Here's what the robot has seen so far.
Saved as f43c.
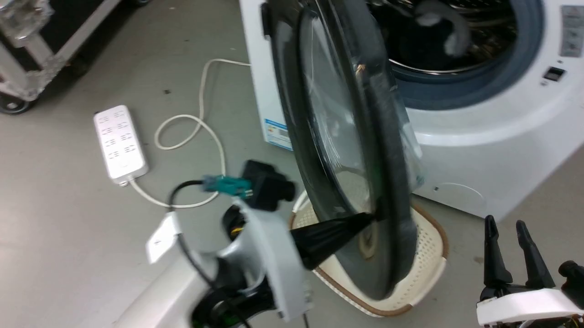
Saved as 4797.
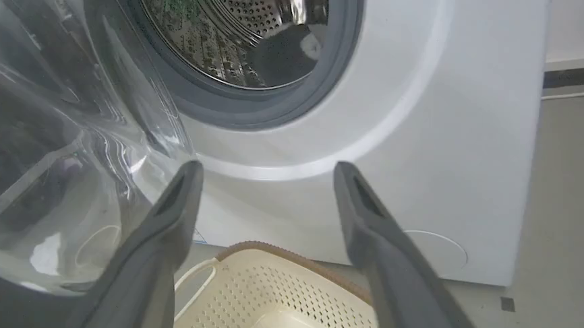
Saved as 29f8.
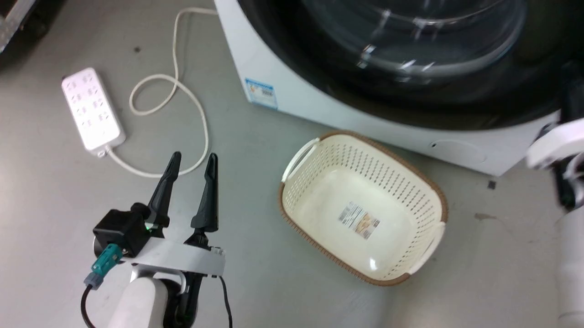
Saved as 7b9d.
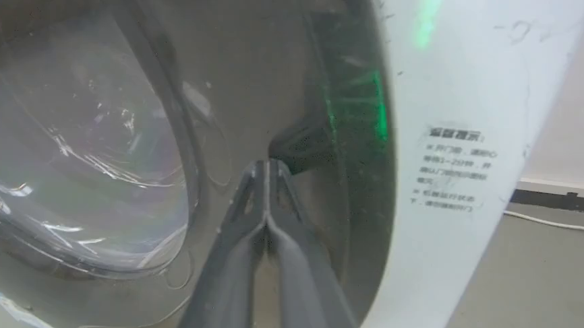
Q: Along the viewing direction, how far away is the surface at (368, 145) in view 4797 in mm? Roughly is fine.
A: 390
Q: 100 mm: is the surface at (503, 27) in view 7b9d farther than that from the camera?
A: Yes.
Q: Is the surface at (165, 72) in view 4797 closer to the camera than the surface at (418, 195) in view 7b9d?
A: No.
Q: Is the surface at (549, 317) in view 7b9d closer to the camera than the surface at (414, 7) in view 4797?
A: No.
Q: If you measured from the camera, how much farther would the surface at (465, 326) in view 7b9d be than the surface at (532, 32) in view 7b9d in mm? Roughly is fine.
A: 467
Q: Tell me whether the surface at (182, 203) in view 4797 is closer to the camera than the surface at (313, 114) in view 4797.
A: Yes.
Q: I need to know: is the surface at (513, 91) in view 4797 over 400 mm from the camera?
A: No.
